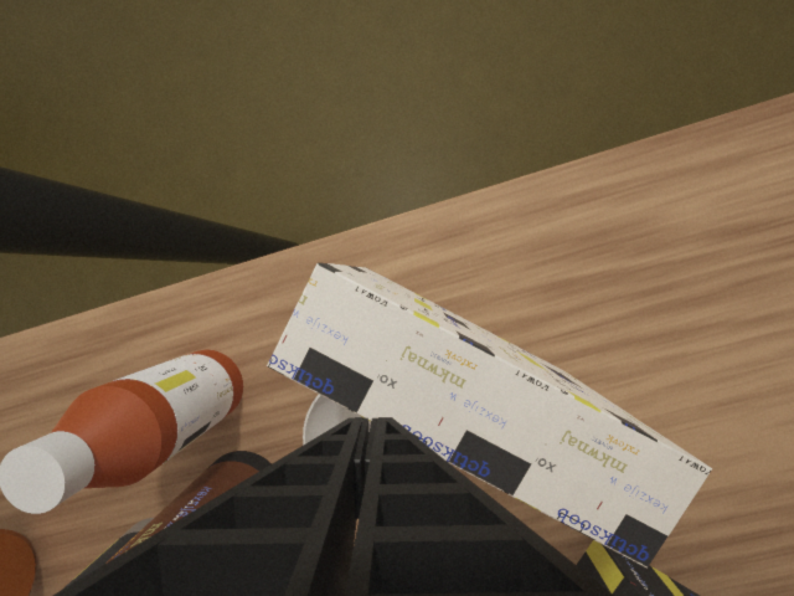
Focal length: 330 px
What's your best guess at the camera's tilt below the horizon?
85 deg
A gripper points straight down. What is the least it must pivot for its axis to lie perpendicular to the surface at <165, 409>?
90 deg
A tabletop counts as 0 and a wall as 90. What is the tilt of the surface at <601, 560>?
90 deg
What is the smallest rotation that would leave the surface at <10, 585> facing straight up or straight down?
90 deg
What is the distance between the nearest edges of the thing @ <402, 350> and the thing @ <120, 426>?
8.9 centimetres
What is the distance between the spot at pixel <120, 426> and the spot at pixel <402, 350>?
15.1 centimetres
